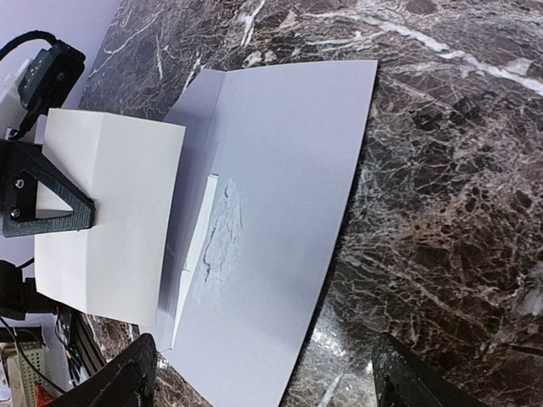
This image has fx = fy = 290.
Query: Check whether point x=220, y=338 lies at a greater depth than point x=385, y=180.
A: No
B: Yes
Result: B
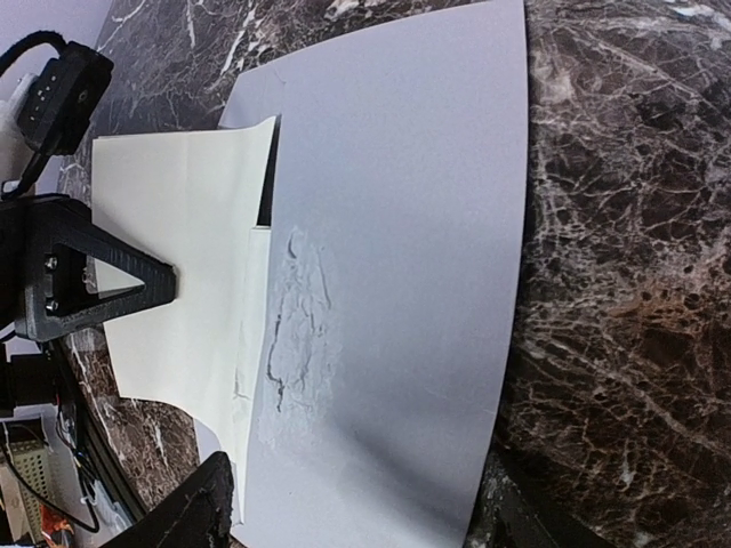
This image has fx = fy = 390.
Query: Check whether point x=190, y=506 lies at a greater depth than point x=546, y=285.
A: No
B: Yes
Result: A
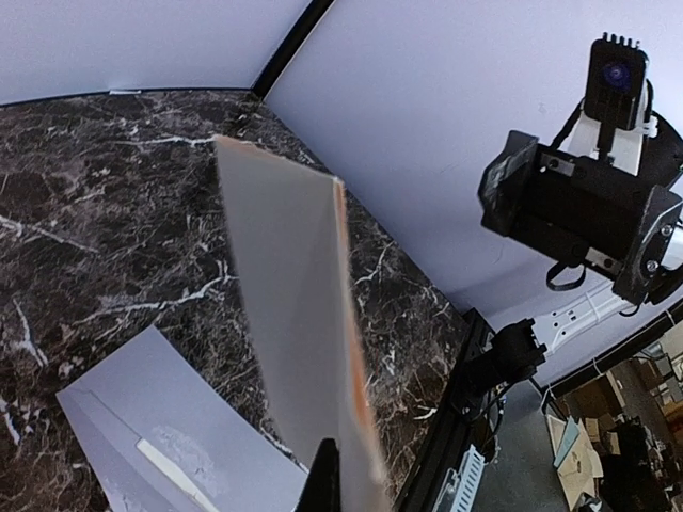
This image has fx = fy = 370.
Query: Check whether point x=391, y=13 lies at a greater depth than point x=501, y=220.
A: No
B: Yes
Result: B
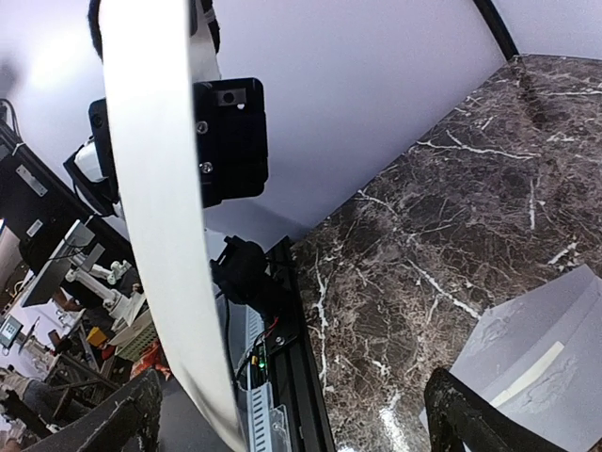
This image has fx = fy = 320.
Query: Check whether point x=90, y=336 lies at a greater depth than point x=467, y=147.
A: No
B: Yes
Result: B
